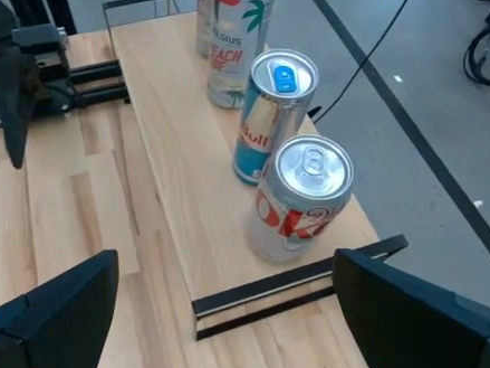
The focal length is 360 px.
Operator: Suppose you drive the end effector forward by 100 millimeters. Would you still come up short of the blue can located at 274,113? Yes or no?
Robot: yes
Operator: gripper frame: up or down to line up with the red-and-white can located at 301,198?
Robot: down
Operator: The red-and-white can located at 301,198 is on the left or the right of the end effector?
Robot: right
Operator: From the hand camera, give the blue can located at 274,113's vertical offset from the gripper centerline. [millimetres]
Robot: 20 millimeters up
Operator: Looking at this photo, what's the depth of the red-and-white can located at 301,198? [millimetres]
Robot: 244 millimeters
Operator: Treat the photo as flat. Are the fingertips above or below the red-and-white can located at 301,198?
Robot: below
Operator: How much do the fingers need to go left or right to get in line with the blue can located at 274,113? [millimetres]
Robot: 51 millimeters to the right
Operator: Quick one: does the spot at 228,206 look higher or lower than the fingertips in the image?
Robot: higher
